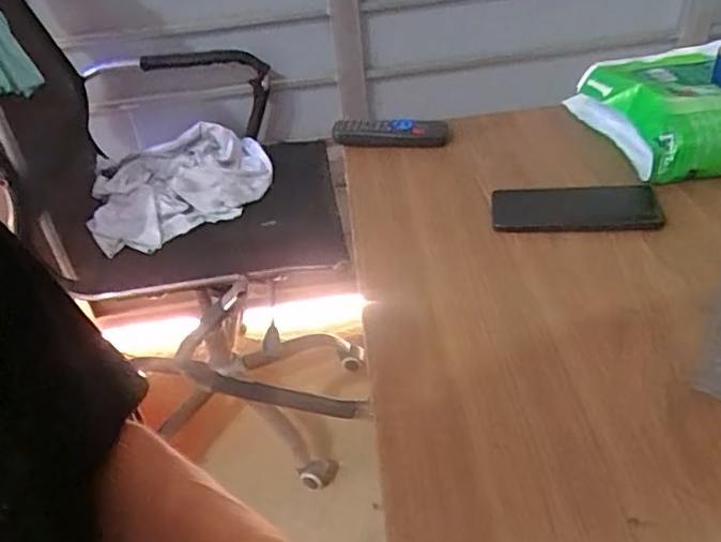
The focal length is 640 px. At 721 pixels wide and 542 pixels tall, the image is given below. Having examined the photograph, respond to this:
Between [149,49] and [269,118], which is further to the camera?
[269,118]

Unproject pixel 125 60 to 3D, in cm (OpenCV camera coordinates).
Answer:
(-43.0, -38.5, 116.6)

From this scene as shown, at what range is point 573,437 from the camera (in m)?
0.417

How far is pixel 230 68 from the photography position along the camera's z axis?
122.6 cm

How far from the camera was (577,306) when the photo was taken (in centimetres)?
51.1

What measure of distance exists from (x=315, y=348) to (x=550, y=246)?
904 mm

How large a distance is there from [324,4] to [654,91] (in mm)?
661

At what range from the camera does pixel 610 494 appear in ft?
1.249

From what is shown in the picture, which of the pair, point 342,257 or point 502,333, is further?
point 342,257

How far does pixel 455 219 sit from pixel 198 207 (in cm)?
61.7

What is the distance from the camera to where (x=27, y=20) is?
1.036 meters

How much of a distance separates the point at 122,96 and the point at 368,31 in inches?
21.22

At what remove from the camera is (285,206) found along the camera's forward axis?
3.678 feet

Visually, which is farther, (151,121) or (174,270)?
(151,121)

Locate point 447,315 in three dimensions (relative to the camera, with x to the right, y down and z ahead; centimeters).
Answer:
(7.2, 3.7, 52.4)

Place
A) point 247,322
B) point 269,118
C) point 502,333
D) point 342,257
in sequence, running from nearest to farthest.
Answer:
point 502,333, point 342,257, point 269,118, point 247,322

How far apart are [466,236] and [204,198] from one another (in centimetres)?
64.7

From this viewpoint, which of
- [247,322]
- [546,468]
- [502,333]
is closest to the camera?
[546,468]

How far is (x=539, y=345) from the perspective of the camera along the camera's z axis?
482 millimetres

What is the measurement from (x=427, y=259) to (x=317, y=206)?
1.729 ft

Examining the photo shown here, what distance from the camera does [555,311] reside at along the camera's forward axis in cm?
50.9

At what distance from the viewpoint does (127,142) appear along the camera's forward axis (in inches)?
52.90

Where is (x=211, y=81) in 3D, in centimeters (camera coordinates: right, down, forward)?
(-29.6, -37.5, 126.3)
